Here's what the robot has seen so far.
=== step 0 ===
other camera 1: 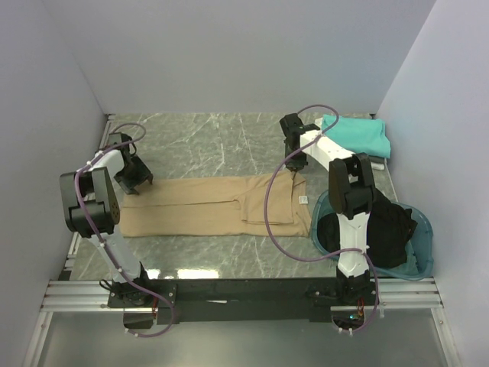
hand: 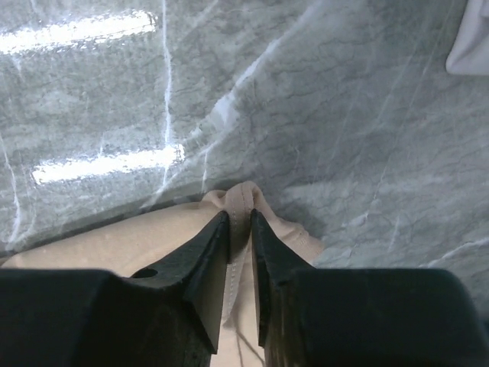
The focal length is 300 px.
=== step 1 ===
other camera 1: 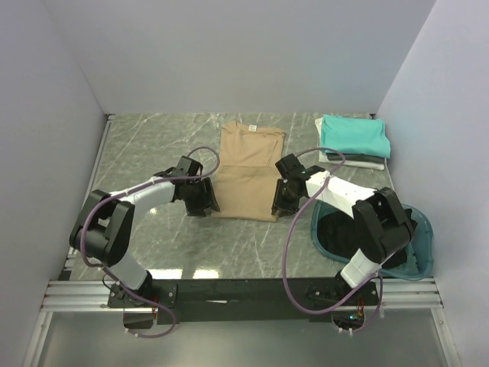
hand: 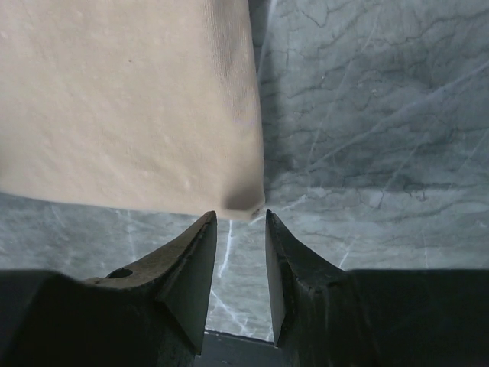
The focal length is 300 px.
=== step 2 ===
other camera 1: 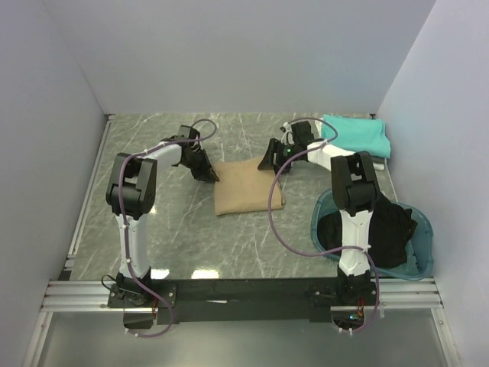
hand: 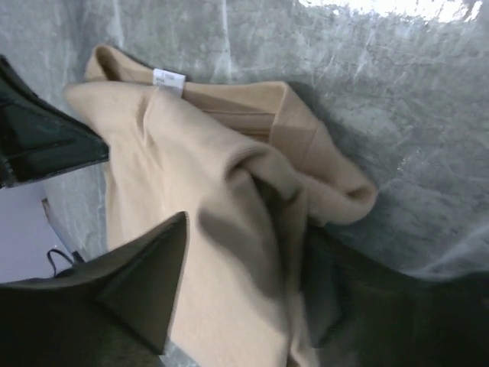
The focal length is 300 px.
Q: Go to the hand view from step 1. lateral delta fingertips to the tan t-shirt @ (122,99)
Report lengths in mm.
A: 57 mm left to line up with the tan t-shirt @ (122,99).
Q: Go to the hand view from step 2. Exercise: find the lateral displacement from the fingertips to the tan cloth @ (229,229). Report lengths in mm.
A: About 4 mm left.
